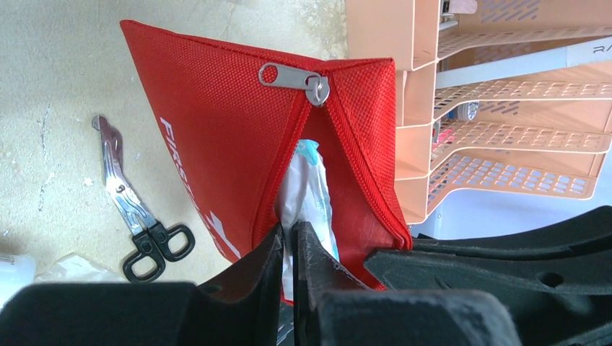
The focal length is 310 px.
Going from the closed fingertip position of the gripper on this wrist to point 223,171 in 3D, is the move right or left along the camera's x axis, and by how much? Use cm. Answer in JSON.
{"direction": "left", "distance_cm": 3.1}

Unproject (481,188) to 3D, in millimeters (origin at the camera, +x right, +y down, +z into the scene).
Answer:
(306, 22, 553)

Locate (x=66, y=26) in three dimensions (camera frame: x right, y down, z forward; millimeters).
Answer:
(-154, -95, 194)

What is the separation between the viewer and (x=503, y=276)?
0.139 metres

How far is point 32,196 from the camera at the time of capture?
20.2 centimetres

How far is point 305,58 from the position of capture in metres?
0.113

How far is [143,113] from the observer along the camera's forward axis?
0.783 feet

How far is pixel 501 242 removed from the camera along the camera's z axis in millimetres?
156

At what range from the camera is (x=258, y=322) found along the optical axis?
0.067 meters

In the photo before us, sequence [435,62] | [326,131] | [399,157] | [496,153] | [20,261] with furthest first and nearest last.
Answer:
1. [496,153]
2. [399,157]
3. [435,62]
4. [20,261]
5. [326,131]

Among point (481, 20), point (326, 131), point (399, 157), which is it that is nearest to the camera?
point (326, 131)

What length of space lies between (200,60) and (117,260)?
21.0 centimetres

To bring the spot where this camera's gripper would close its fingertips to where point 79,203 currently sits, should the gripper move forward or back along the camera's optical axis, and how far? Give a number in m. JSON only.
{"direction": "forward", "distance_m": 0.074}

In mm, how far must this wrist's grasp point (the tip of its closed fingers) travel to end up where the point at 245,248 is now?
26

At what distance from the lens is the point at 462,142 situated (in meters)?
0.540

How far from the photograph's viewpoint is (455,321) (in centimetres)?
3.2

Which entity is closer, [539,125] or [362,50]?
[362,50]

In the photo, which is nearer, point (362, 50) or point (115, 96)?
point (115, 96)

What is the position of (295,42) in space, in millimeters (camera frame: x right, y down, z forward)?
(-16, -142, 330)

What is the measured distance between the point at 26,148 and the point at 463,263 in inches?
10.40

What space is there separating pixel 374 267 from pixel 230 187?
0.084 m

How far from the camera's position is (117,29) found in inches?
8.40

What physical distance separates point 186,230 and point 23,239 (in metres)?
0.113

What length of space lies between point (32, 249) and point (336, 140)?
0.228 m

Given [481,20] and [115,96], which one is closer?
[115,96]

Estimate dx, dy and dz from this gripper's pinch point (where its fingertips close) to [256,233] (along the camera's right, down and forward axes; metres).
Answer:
(-0.017, 0.001, -0.007)

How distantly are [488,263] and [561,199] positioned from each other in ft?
2.030
